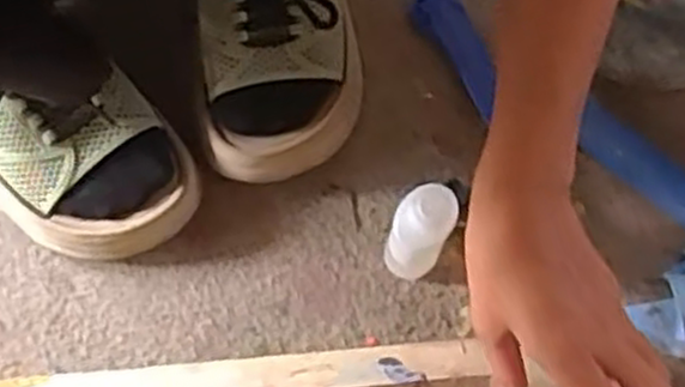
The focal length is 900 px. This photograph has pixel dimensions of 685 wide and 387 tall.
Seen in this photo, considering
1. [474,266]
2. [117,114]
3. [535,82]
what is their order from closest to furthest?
[535,82], [474,266], [117,114]

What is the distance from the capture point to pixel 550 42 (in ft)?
1.222

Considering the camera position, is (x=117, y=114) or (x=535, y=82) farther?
(x=117, y=114)

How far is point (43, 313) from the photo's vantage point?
1.761 ft

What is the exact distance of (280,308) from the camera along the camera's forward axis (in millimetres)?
540

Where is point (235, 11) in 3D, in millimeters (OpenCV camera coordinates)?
(-63, -107, 524)

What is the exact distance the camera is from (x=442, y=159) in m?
0.570

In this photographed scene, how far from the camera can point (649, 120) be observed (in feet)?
1.848

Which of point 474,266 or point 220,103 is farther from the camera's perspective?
point 220,103

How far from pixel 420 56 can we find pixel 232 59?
136mm

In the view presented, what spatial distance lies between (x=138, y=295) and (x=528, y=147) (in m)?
0.262

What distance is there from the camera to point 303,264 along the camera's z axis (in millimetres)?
550

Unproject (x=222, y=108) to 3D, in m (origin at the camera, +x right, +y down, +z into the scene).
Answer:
(-0.072, -0.051, 0.537)

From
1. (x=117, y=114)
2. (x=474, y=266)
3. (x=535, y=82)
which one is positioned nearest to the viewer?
(x=535, y=82)

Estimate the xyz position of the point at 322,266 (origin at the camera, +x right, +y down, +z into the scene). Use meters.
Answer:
(-0.012, 0.044, 0.549)

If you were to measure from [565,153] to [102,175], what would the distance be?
264mm

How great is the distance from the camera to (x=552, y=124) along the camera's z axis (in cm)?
39.5

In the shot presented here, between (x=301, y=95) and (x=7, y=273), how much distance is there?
0.208 m

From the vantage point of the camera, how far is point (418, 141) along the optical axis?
573mm

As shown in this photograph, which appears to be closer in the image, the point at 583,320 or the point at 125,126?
the point at 583,320

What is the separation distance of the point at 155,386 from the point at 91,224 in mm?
102

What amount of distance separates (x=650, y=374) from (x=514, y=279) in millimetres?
73

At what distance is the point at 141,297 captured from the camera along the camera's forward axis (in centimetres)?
54.0
